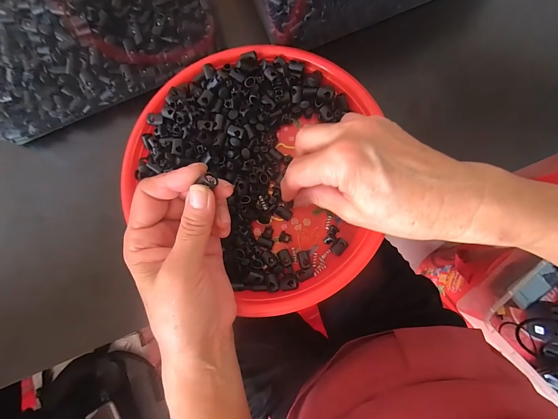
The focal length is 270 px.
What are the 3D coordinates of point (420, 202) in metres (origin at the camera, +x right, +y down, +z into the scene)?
(0.081, -0.004, 0.157)

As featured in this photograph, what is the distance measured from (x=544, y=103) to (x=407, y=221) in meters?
0.235

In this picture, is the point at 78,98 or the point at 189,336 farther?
the point at 78,98

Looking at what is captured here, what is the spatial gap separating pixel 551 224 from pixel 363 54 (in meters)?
0.277

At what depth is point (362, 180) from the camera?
161 mm

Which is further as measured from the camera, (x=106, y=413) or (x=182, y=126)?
(x=106, y=413)

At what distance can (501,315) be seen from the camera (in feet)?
1.950

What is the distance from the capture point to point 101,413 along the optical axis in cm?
47.3

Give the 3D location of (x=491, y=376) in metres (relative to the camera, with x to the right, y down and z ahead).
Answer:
(0.222, 0.175, 0.285)

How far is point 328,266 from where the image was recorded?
0.791 feet

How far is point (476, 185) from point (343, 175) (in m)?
0.077

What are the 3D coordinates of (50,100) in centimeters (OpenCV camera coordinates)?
(-22.5, -10.7, 26.9)

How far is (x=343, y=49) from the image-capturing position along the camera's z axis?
1.098 feet

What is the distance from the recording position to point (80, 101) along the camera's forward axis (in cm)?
27.2

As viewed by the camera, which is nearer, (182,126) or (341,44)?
(182,126)

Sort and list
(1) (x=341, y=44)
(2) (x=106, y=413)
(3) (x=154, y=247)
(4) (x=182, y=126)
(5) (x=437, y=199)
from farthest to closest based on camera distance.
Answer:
(2) (x=106, y=413) > (1) (x=341, y=44) > (4) (x=182, y=126) > (3) (x=154, y=247) > (5) (x=437, y=199)

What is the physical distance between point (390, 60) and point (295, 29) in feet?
0.501

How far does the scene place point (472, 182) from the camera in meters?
0.159

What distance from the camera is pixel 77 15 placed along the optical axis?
24.8 centimetres

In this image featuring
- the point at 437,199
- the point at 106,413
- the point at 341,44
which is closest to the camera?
the point at 437,199

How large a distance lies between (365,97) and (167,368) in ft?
0.871

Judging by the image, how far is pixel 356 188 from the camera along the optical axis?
16.5cm

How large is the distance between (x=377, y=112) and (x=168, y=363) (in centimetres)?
25.6
